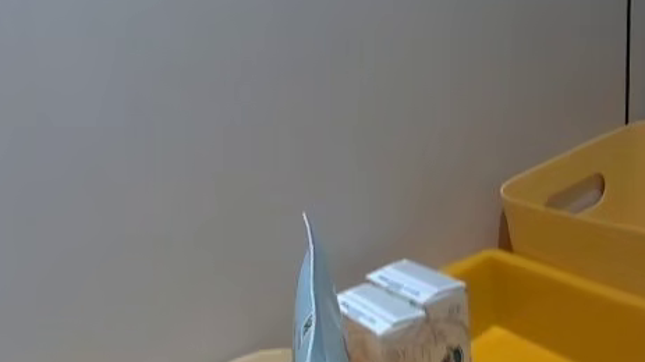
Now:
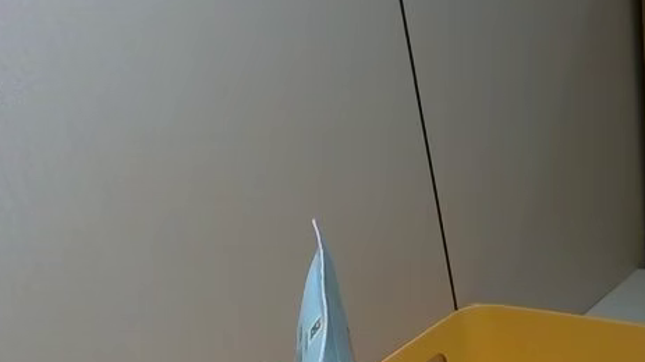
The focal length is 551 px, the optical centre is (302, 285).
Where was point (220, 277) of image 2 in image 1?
[363, 25]
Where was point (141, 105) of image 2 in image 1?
out of view
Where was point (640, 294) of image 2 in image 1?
out of view
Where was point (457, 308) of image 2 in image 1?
[627, 120]
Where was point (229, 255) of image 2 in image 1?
out of view
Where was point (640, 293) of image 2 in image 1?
out of view
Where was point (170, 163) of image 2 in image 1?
out of view
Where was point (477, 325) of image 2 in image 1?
out of view
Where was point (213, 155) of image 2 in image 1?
out of view
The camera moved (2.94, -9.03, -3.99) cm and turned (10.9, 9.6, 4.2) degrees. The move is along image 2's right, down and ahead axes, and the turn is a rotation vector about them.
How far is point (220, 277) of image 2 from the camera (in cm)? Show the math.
In image 1: (363, 25)
Lens distortion: small
Without the rotation = (363, 25) rotated by (-10.9, -9.6, -4.2) degrees = (255, 144)
Parallax in y = 144 - 277 = -133 px
Pixels from centre = 144 - 285 = -141 px
Depth = (focal length * move down - pixels from centre * move ahead) / parallax = (551 * (-9.03) - (-141) * (-3.99)) / (-133) = (-4975.53 - 562.59) / (-133) = -5538.12 / (-133) = 41.6 cm
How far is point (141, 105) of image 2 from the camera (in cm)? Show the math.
In image 1: out of view, so can't triangulate
Estimated depth ~ 35.5 cm
